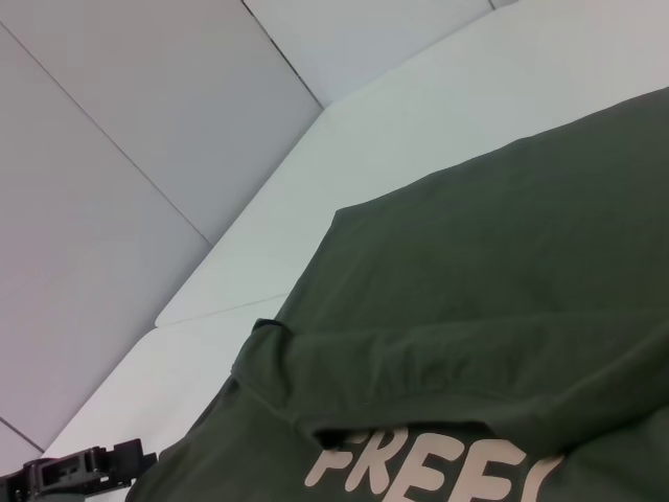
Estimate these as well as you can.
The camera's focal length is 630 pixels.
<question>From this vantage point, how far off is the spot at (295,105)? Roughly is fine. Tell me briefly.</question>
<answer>About 124 centimeters.</answer>
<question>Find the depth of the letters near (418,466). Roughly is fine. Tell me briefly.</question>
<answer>Looks like 36 centimeters.</answer>
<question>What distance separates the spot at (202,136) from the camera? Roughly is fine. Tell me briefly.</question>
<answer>Approximately 108 centimeters.</answer>
